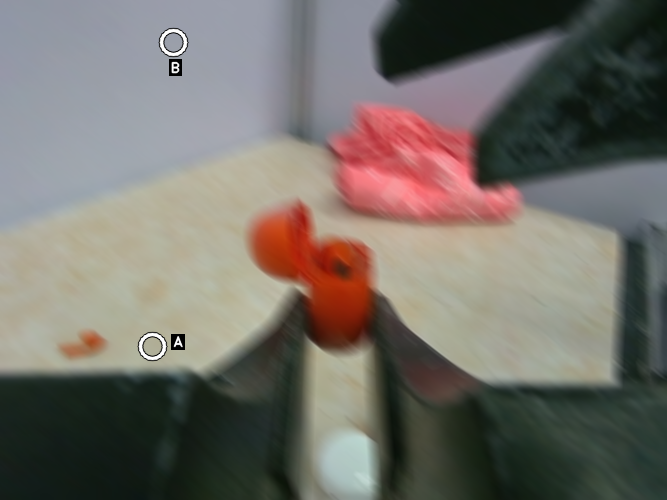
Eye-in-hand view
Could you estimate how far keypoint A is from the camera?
38.0 centimeters.
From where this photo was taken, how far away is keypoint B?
64.2 centimeters.
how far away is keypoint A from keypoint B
50.5 centimeters.
